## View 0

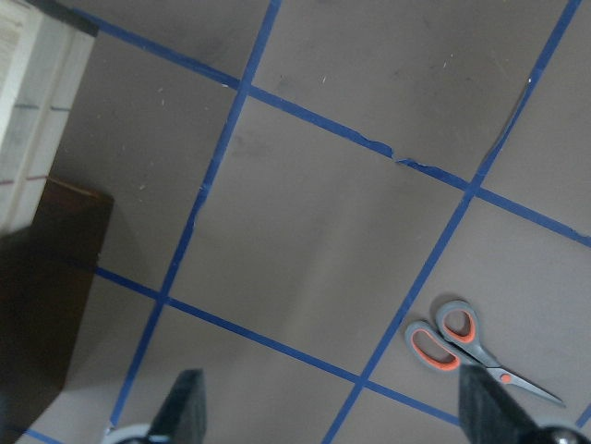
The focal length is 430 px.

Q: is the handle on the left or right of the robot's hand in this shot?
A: right
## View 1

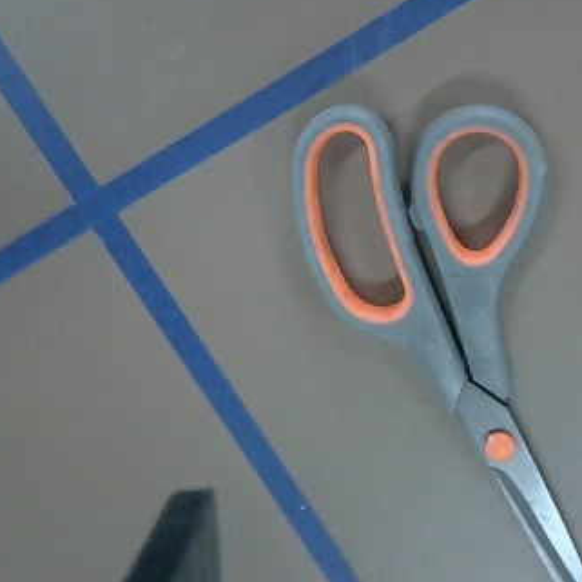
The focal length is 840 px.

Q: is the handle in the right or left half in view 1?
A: right
